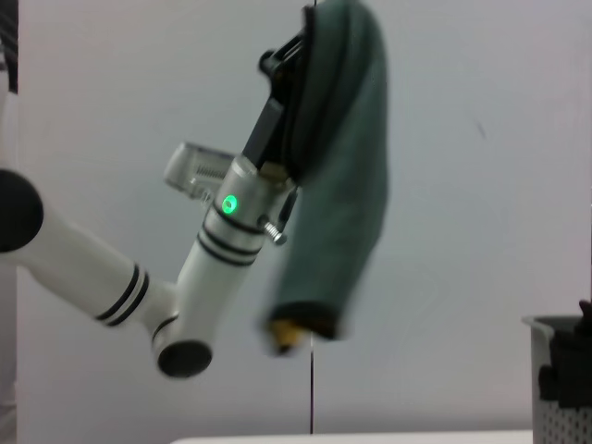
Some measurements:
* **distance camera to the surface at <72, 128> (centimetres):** 76.7
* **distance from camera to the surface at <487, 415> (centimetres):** 84.8
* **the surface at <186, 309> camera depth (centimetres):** 48.5
